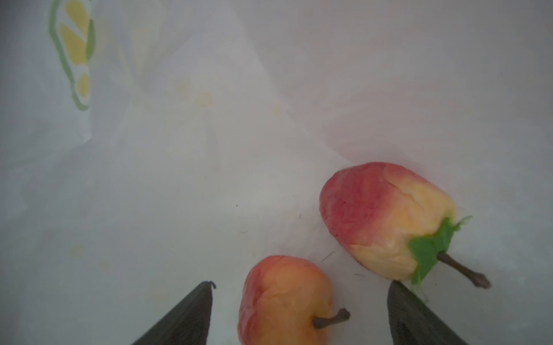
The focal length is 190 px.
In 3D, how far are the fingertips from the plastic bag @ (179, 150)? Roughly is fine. 22 cm
